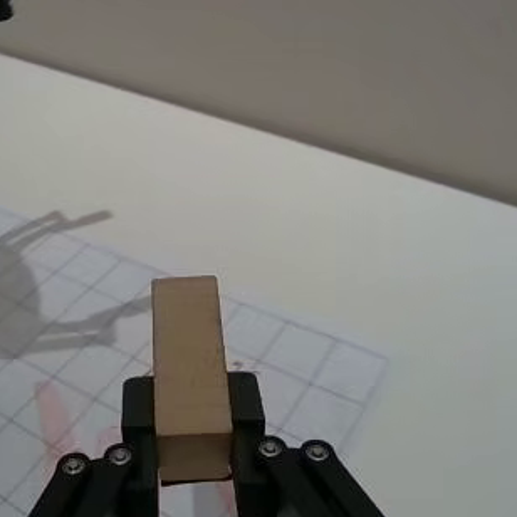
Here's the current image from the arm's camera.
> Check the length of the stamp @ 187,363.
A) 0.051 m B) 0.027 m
A) 0.051 m
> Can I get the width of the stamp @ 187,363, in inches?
0.7 in
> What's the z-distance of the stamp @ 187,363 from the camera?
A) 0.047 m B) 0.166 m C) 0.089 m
B) 0.166 m
